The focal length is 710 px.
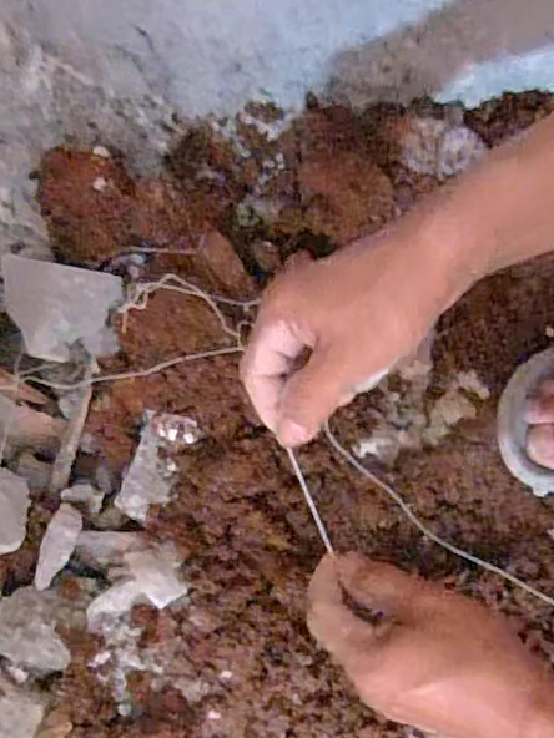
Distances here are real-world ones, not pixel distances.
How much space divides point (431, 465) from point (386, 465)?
33 mm

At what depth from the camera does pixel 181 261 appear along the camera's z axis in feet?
1.767

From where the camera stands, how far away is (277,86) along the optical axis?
0.646 m

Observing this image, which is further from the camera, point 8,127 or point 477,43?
point 8,127

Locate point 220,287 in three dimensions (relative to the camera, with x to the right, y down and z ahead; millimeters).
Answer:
(-44, -62, 548)

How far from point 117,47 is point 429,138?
27.5 cm

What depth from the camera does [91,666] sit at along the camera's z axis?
0.495 meters

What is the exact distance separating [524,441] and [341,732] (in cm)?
24.2

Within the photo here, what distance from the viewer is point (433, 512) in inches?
20.77

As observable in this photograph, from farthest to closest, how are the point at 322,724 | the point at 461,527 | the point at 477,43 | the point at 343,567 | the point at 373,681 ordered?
1. the point at 477,43
2. the point at 461,527
3. the point at 322,724
4. the point at 343,567
5. the point at 373,681

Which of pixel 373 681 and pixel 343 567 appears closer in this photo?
pixel 373 681

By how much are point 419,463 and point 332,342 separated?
0.247m

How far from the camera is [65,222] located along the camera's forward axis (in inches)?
23.26

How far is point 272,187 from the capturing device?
647 millimetres

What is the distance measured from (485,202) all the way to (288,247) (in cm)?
27.4

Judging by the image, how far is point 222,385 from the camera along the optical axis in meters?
0.532

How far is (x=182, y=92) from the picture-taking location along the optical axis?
2.167ft

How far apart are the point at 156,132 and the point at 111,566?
391 millimetres

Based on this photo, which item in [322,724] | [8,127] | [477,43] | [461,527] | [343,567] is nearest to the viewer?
[343,567]

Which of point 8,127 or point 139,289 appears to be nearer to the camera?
point 139,289

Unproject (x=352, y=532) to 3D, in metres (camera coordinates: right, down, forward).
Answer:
(0.055, 0.121, 0.518)

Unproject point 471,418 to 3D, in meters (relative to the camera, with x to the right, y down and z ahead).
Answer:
(0.146, 0.038, 0.545)

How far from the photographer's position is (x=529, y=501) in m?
0.528
